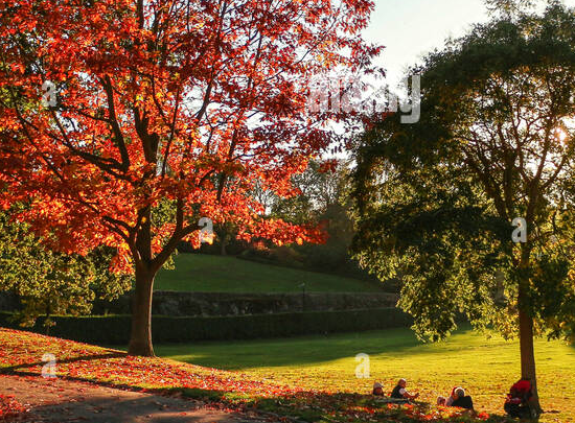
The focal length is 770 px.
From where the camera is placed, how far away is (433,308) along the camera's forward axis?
22.6m

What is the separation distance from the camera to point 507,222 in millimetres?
21834

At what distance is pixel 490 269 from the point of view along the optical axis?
21725 millimetres

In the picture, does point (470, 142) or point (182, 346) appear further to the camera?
point (182, 346)

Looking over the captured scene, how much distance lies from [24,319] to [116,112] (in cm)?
1766

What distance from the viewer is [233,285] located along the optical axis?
232ft

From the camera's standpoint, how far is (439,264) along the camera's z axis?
867 inches

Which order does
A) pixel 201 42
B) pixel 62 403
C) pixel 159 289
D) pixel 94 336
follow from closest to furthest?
1. pixel 62 403
2. pixel 201 42
3. pixel 94 336
4. pixel 159 289

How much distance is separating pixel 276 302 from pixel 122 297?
12.6m

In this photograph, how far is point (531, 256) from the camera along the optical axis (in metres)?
21.8

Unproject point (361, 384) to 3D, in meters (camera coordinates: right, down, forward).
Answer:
(2.97, 6.79, 30.78)

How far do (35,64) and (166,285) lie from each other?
43920 millimetres

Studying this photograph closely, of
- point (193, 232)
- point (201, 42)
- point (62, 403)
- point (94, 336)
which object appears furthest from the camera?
point (94, 336)

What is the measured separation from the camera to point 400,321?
6964 cm

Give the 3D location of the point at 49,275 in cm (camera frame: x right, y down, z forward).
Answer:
(-1070, 281, 3655)

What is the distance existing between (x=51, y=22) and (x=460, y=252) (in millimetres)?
13363

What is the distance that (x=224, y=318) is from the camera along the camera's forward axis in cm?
5545

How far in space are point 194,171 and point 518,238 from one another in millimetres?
9743

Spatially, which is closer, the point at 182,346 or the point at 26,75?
the point at 26,75

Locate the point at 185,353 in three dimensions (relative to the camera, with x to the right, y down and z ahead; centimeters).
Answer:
(-588, 830, 4706)

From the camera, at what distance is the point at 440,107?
21992 millimetres

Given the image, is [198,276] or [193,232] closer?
[193,232]

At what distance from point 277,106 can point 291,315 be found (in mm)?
38529
